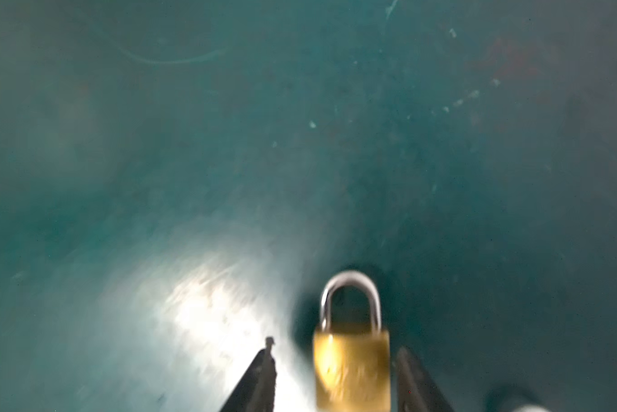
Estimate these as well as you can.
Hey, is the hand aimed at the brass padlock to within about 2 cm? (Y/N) Y
